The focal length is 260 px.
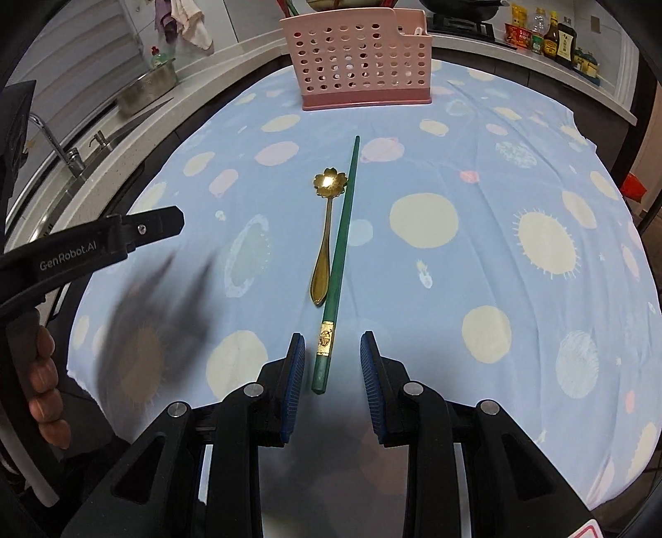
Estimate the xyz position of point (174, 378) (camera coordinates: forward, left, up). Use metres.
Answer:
(0.143, 0.109, -0.069)

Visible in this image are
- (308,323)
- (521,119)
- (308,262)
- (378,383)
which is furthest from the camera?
(521,119)

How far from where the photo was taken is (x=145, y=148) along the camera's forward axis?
12.17 inches

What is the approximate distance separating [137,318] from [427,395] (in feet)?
0.74

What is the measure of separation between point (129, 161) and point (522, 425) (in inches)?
21.57

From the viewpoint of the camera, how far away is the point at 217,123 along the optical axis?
34.3 cm

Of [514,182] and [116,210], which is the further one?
[116,210]

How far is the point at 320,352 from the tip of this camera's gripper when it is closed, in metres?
0.01

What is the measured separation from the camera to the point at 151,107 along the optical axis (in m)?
0.48

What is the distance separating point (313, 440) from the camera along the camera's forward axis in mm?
115

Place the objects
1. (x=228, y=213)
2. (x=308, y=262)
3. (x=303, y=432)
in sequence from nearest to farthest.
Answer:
(x=303, y=432) < (x=308, y=262) < (x=228, y=213)

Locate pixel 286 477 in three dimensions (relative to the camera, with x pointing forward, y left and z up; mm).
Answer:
(106, 25, -107)

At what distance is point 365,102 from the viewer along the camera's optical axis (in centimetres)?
28.6

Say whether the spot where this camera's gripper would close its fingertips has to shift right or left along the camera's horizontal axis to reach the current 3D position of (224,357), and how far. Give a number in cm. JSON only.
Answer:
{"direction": "left", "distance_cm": 7.0}

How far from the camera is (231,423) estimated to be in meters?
0.06

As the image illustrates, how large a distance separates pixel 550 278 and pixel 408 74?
29.8cm

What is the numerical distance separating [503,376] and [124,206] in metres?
0.49

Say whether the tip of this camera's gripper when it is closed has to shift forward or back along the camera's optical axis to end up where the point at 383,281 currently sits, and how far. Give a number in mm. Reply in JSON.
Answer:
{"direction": "forward", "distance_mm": 27}

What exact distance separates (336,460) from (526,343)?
0.419 feet

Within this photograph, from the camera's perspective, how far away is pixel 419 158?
0.693 ft

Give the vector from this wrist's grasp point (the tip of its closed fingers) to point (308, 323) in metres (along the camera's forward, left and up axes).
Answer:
(0.021, 0.015, 0.010)

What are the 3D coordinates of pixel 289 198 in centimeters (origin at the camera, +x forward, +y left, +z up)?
(20.8, 3.6, 6.7)

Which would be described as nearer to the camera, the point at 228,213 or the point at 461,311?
the point at 461,311

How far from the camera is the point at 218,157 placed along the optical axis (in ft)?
0.90

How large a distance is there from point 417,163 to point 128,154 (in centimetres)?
42.5

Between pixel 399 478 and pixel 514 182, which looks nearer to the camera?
pixel 399 478

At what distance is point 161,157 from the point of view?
35.2 cm
